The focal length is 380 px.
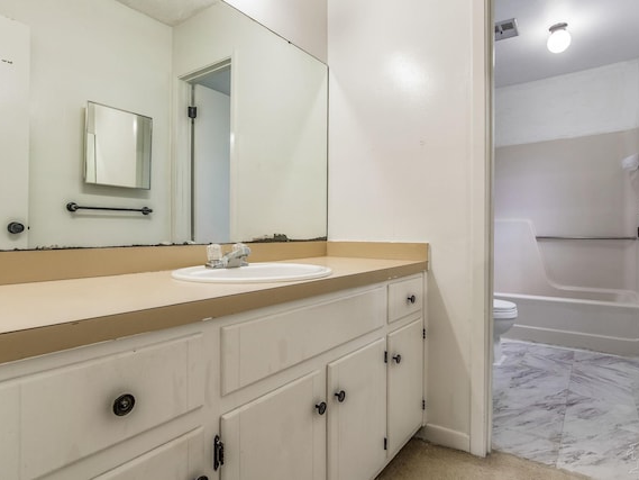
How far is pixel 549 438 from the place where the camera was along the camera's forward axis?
1.57 metres

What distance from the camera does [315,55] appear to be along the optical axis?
1.86m

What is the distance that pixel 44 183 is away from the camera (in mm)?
1009

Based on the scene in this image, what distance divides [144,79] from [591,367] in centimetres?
292

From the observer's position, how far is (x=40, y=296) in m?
0.76

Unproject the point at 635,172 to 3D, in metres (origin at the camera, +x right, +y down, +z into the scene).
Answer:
(2.49, -0.53, 2.89)

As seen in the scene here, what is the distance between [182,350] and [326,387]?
48cm

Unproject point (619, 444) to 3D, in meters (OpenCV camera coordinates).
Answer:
(1.24, 0.84, 1.52)

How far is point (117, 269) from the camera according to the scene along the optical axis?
111cm

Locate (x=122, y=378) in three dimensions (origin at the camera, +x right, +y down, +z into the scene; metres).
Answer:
(-0.30, 0.21, 0.58)

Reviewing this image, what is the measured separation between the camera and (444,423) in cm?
156

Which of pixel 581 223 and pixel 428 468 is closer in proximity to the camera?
pixel 428 468

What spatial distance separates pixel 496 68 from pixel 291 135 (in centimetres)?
233

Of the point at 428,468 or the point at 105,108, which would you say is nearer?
the point at 105,108

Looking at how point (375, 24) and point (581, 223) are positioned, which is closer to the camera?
point (375, 24)

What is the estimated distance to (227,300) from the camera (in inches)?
29.1

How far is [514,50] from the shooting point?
9.22 feet

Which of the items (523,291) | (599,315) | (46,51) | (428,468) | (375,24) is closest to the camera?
(46,51)

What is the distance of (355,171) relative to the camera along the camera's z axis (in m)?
1.81

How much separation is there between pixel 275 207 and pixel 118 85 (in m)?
0.77

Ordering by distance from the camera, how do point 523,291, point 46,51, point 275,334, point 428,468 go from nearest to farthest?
1. point 275,334
2. point 46,51
3. point 428,468
4. point 523,291

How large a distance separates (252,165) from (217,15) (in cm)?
57

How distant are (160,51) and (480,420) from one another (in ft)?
5.87
